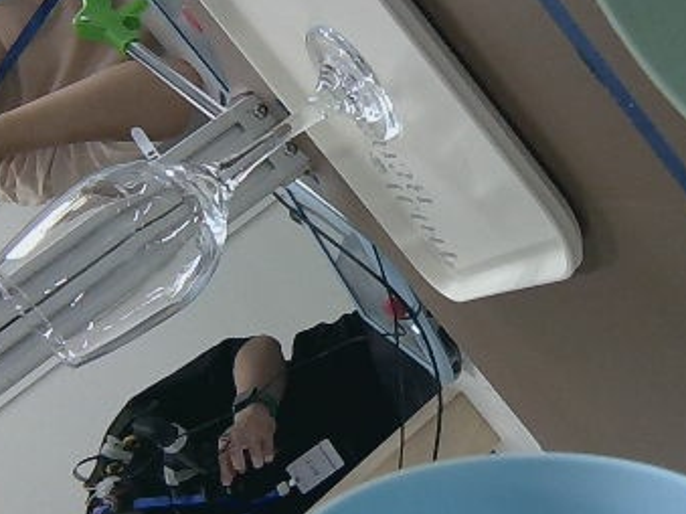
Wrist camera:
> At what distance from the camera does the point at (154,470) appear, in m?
Roughly 1.344 m from the viewpoint.
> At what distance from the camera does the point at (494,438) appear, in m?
Roughly 1.297 m from the viewpoint.
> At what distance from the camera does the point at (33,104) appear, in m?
Roughly 1.272 m from the viewpoint.
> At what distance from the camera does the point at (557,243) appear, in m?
Roughly 0.407 m from the viewpoint.
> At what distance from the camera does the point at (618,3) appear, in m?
Roughly 0.177 m from the viewpoint.
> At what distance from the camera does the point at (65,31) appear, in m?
Roughly 1.367 m from the viewpoint.
